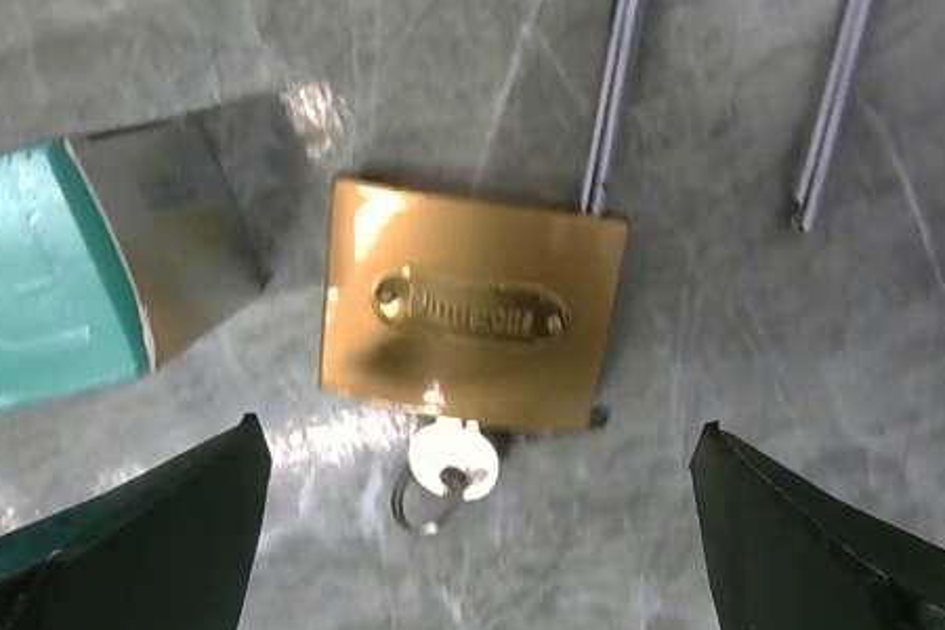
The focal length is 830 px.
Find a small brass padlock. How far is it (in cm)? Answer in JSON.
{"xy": [469, 307], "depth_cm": 15.9}
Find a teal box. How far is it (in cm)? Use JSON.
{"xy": [43, 271], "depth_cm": 13.0}
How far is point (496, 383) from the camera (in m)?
0.164
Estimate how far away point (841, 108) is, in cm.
15.4
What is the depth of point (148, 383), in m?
0.190
